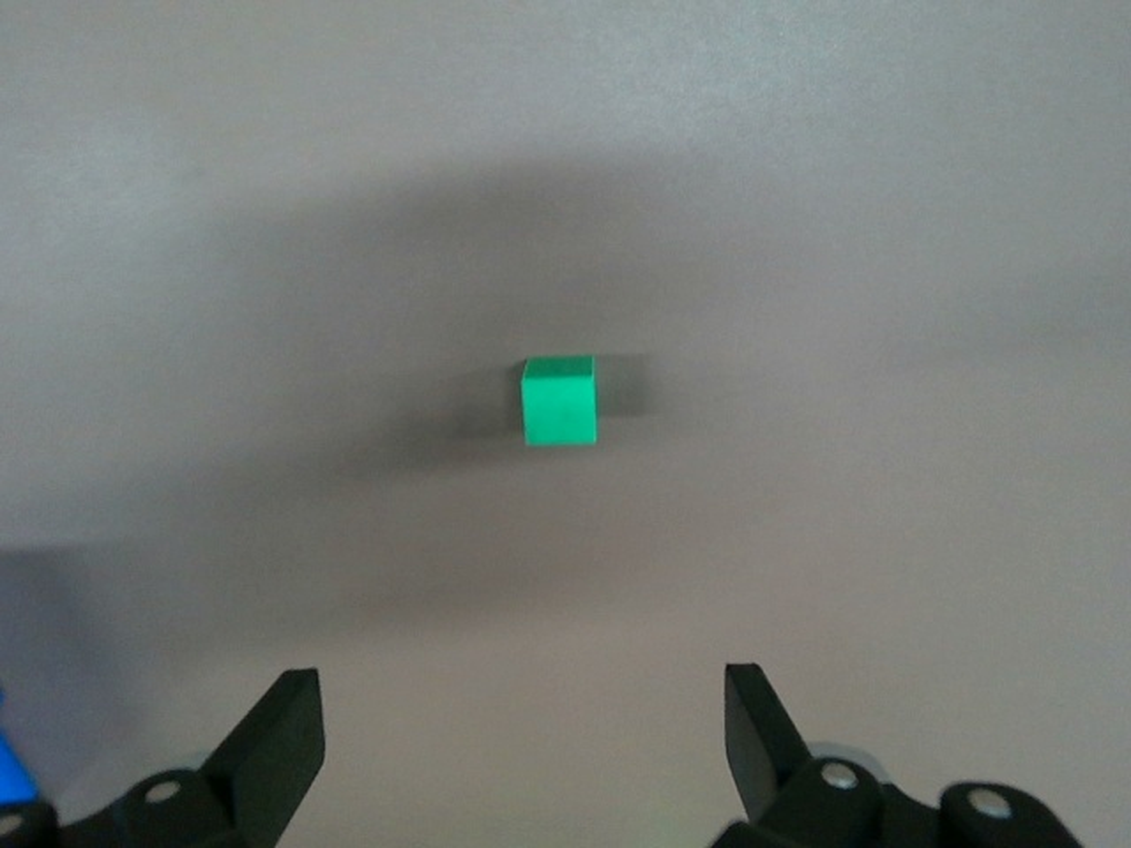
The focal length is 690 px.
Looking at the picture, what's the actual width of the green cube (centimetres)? ~3.7 cm
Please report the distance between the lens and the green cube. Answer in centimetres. ~34.1 cm
